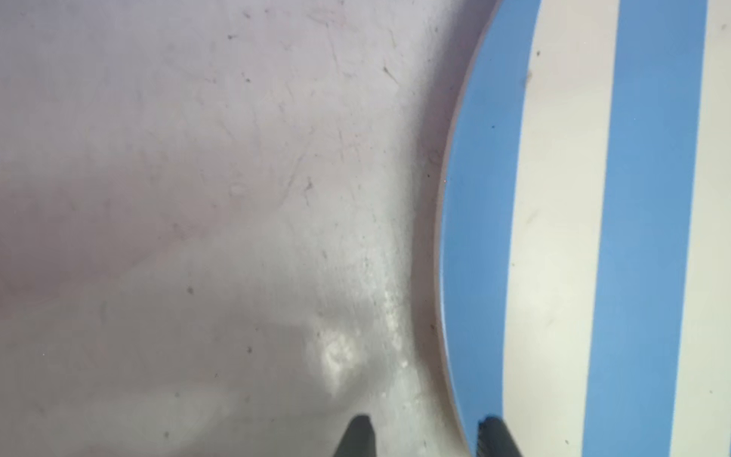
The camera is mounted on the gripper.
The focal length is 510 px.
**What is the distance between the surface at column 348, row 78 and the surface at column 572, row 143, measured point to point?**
58 millimeters

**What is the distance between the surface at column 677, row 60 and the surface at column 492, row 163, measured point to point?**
66 millimeters

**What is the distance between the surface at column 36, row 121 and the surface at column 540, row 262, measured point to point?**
107 millimeters

